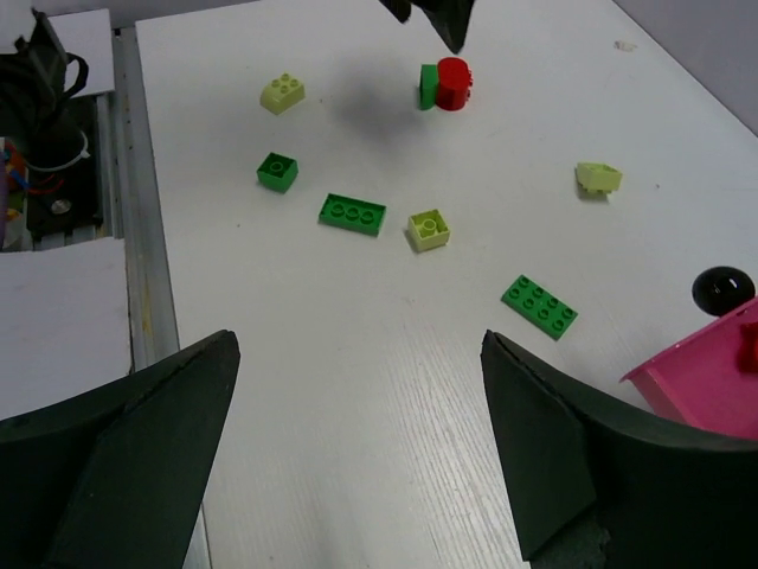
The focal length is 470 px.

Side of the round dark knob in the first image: right.
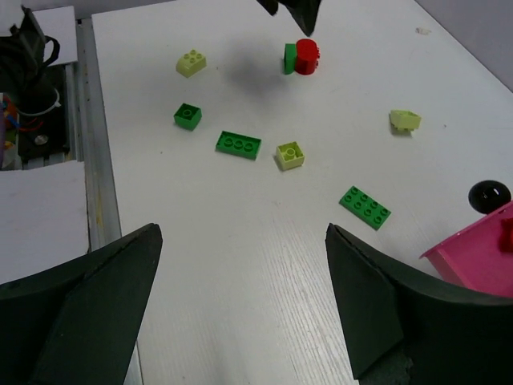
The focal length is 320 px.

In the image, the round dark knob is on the right.
